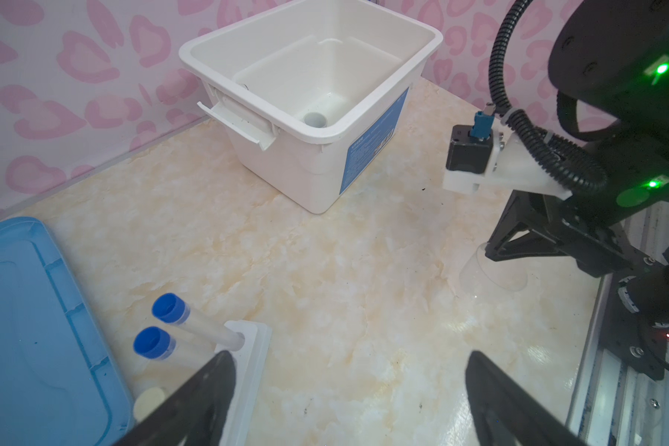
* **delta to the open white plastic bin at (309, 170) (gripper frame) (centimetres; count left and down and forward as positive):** [4, 0, 24]
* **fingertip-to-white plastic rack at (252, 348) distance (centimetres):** 20
